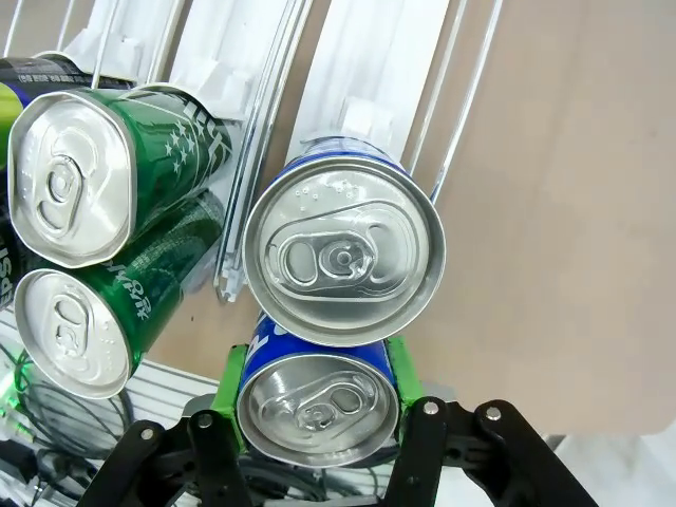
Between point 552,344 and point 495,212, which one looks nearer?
point 495,212

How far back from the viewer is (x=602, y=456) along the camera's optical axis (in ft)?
4.065

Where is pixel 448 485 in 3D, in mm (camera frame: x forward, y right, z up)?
(497, 164, -333)

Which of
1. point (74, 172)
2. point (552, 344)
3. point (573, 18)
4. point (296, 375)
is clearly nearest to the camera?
point (74, 172)

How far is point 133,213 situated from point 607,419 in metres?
0.462

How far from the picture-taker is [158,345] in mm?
269

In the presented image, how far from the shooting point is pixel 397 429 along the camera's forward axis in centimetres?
11.1

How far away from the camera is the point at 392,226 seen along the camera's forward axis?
91 mm

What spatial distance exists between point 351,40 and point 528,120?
0.122 m

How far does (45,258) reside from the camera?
0.291 ft

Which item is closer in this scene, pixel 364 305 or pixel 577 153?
pixel 364 305

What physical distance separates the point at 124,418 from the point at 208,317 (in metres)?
0.372

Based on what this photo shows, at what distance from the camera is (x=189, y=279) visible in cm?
16.4

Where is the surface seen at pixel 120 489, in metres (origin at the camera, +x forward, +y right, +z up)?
(0.069, -0.052, -0.053)

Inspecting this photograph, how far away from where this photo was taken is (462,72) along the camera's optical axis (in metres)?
0.202

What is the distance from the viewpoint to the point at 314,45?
0.190 m

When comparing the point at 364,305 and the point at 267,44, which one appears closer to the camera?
the point at 364,305

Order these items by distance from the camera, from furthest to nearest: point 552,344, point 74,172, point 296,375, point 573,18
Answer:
1. point 552,344
2. point 573,18
3. point 296,375
4. point 74,172

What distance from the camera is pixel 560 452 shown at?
1.503 m

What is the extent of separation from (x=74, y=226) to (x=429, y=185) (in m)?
0.194

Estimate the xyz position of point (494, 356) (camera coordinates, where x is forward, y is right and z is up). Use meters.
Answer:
(0.280, 0.122, -0.072)

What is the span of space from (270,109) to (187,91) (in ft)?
0.210

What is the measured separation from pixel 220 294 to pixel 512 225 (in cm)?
20.5
